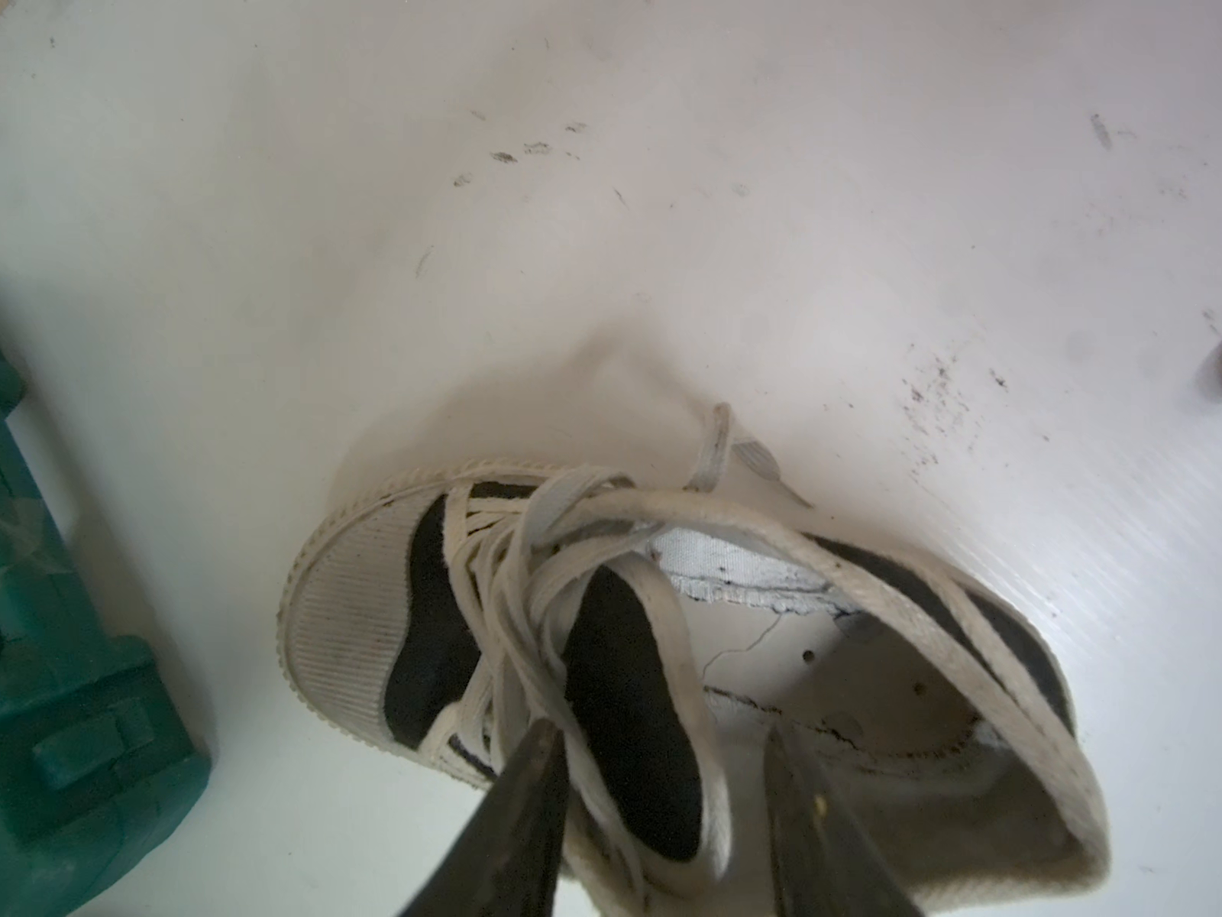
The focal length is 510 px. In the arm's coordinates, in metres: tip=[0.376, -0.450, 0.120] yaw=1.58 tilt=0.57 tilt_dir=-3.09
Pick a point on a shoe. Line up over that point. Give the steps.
Shoe: at (506, 594)
Going straight down, the gripper lands at: (672, 631)
Gap right in the image ≈ -0.034 m
Gap up in the image ≈ 0.025 m
Image right, in the arm's axes = (cos(yaw), sin(yaw)) = (cos(1.58), sin(1.58)) = (-0.009, 1.000)
Image up, in the arm's axes = (-sin(yaw), cos(yaw)) = (-1.000, -0.009)
Move = gap right × image right + gap up × image up = -0.034 × (-0.009, 1.000) + 0.025 × (-1.000, -0.009) = (-0.025, -0.034) m
Target = tip + move = (0.376, -0.450) + (-0.025, -0.034) = (0.351, -0.484) m
Length of the move = √((-0.025)² + (-0.034)²) = 0.042 m
Lined up to begin with (within 0.02 m)? 0.042 ≥ 0.02, so no
